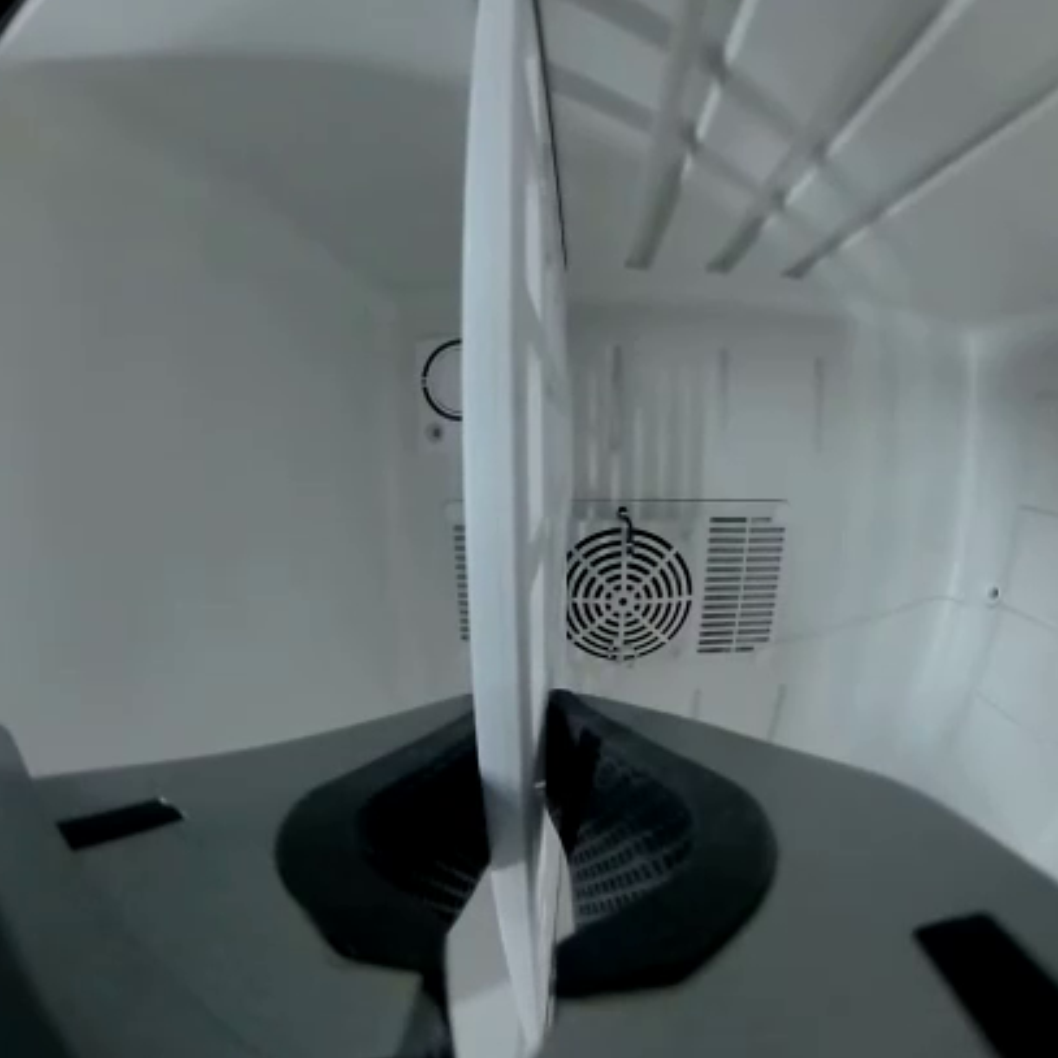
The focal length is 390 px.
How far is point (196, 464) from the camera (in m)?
0.120
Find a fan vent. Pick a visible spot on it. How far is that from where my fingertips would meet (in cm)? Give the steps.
Where the fingertips would meet: at (516, 696), depth ≈ 10.7 cm
Fan vent: at (622, 588), depth ≈ 20.7 cm
Ahead = object depth - fingertip depth = 20.7 - 10.7 = 10.0 cm
Right of the fingertips ≈ 5.1 cm
Down from the fingertips ≈ -1.1 cm
Straight-line distance = √(ahead² + right² + down²) = √(10.0² + 5.1² + (-1.1)²) = 11.3 cm
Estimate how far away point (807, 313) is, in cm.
17.6
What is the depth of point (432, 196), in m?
0.125
